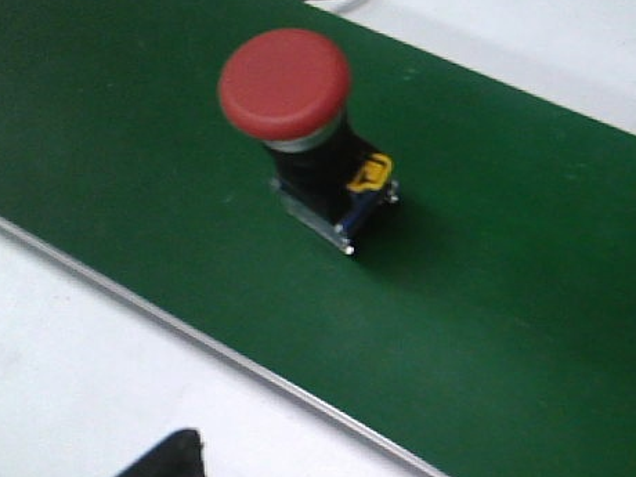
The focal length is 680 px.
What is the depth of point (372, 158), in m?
0.219
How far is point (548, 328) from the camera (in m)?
0.236
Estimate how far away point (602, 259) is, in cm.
24.4
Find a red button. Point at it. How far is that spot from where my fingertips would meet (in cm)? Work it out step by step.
Where the fingertips would meet: pixel (438, 476), depth ~ 11.7 cm
Red button: pixel (285, 83), depth ~ 17.6 cm
Ahead = object depth - fingertip depth = 17.6 - 11.7 = 5.9 cm
Right of the fingertips ~ -3.8 cm
Down from the fingertips ~ -8.5 cm
Distance = sqrt(ahead**2 + right**2 + down**2) = sqrt(5.9**2 + (-3.8)**2 + (-8.5)**2) = 11.0 cm
